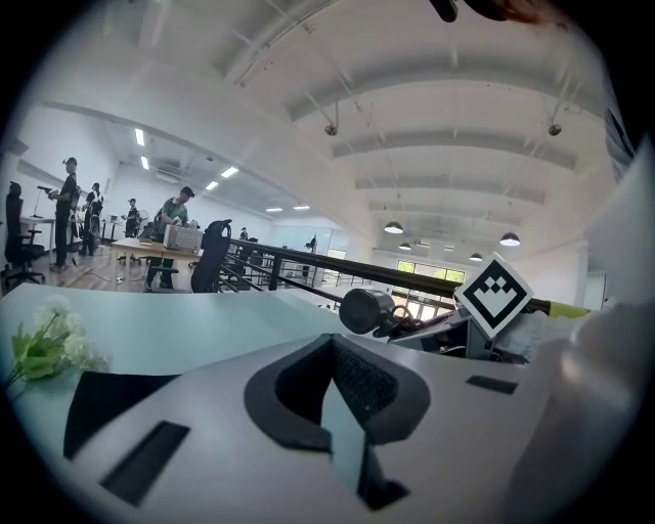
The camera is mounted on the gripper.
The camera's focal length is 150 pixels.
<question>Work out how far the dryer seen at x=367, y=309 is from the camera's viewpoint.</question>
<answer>about 0.23 m</answer>
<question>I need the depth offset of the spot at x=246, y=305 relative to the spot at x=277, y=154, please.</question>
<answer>about -1.88 m</answer>
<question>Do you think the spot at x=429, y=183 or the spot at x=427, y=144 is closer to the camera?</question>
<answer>the spot at x=427, y=144</answer>
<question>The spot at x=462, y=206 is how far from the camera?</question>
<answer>about 3.72 m</answer>
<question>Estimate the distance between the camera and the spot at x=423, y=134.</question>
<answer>about 2.27 m</answer>
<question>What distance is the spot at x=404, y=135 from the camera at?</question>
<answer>about 2.46 m</answer>
